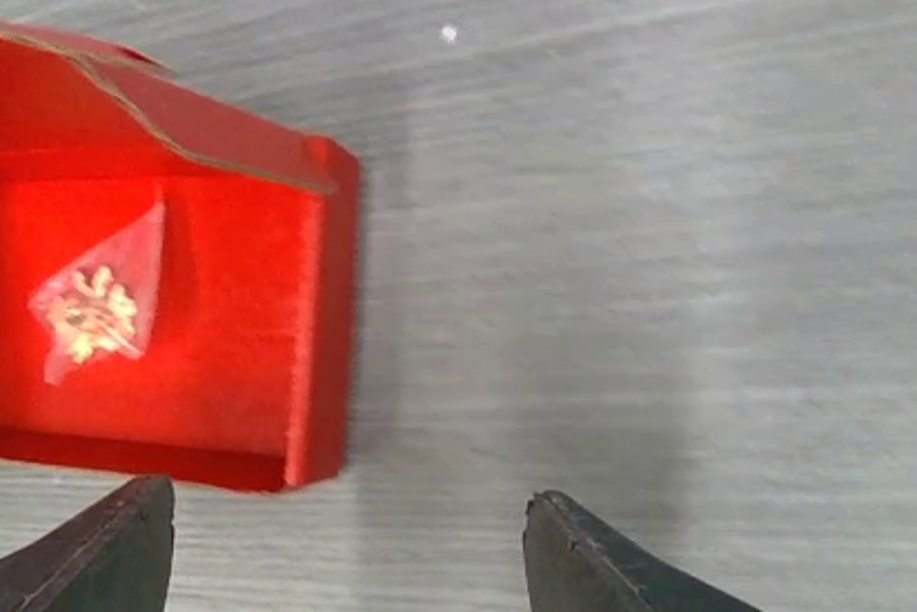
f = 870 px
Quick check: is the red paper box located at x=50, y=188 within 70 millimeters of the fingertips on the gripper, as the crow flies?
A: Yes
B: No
B: No
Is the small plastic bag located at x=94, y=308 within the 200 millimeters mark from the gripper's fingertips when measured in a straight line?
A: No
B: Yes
B: Yes
